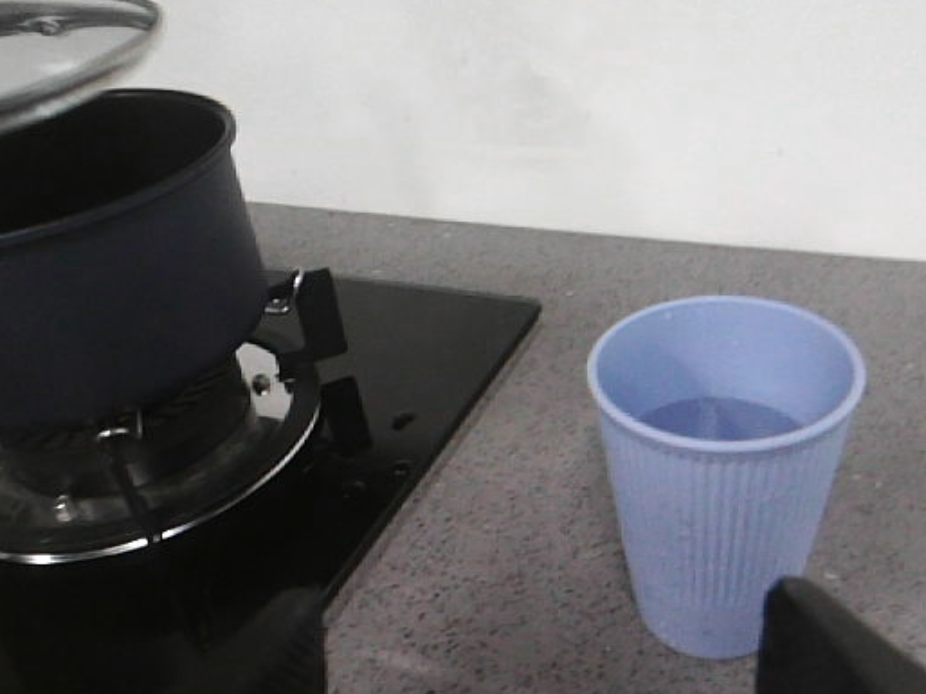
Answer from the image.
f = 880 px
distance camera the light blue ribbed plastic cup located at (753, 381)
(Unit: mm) The camera is 308 millimeters from the light blue ribbed plastic cup located at (753, 381).
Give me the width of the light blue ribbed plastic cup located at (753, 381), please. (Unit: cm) It measures about 7.3 centimeters.
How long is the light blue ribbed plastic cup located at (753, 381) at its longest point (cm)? 11.9 centimeters end to end.
